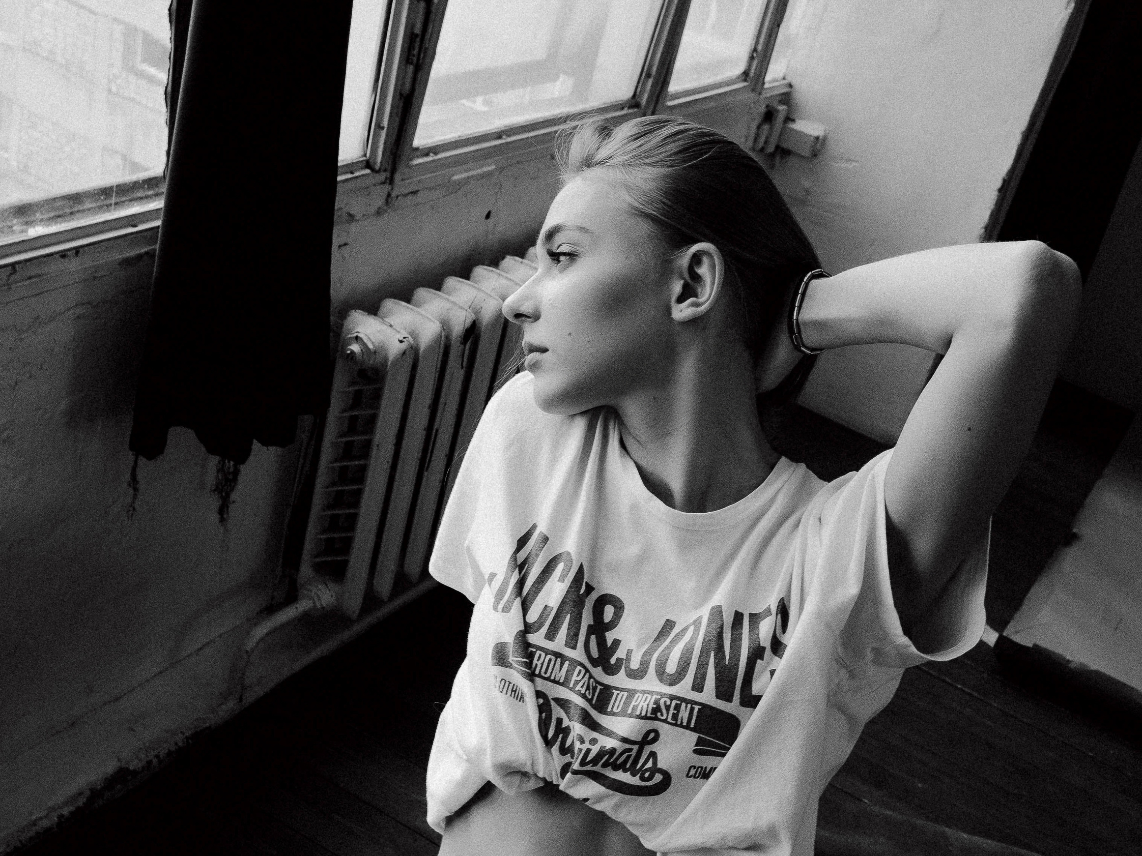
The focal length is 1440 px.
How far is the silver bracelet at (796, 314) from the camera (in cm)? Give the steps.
Opposite edges: (811, 269), (805, 356)
Real size: about 6.4 cm
Size in the image = sqrt((811 - 805)^2 + (356 - 269)^2) = 87 px
Depth = focal length * real size / size in the image = 1440 * 6.4 / 87 = 105.9 cm
